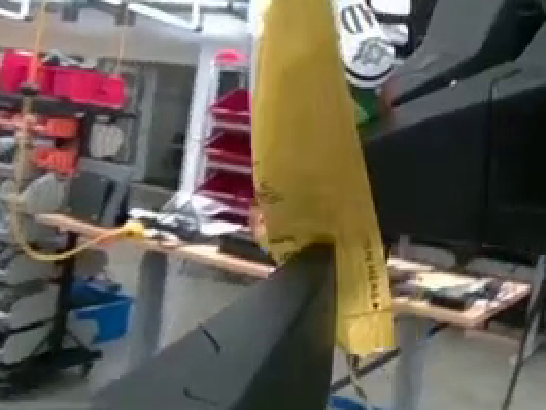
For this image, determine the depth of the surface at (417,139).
0.11 meters
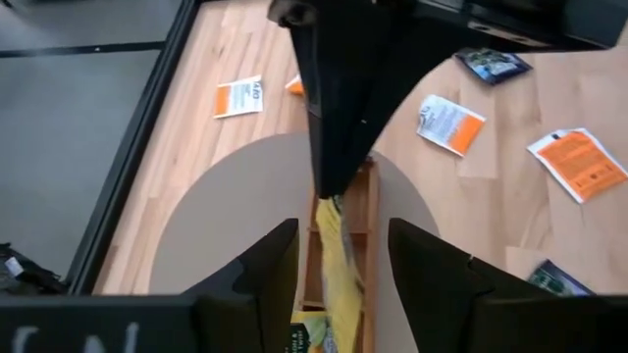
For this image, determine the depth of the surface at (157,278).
0.43 meters
